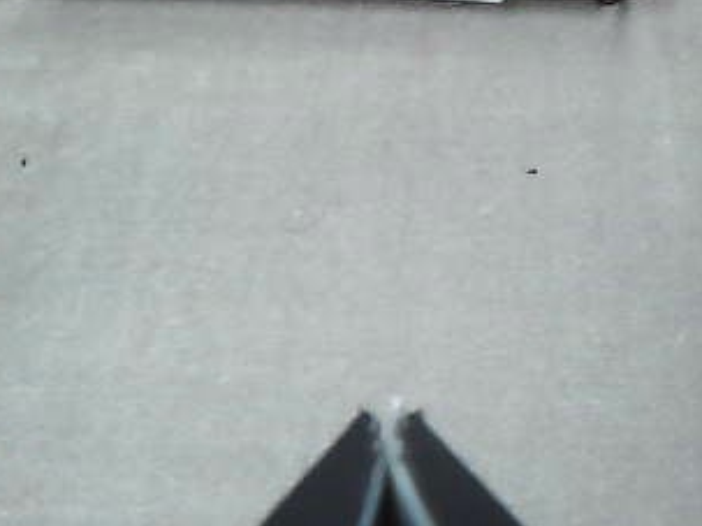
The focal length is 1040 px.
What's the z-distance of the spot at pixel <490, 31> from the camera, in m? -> 0.542 m
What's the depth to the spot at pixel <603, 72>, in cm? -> 52.3 cm
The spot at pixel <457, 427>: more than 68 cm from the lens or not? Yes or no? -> no
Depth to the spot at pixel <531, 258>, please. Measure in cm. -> 47.3 cm
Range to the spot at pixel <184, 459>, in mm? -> 436 mm
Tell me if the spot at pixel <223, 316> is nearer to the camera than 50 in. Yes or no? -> yes
